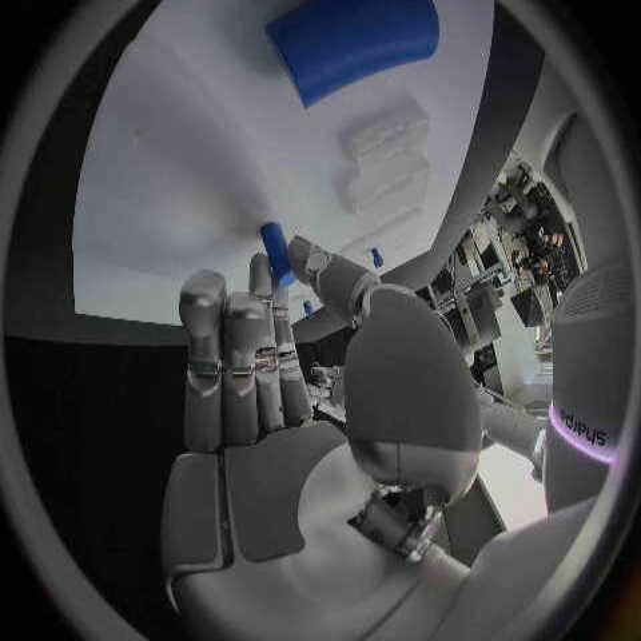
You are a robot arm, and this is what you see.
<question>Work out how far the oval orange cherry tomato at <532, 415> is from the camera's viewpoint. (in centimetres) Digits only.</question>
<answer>Not in view.</answer>
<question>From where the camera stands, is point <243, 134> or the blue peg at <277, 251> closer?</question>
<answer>point <243, 134></answer>
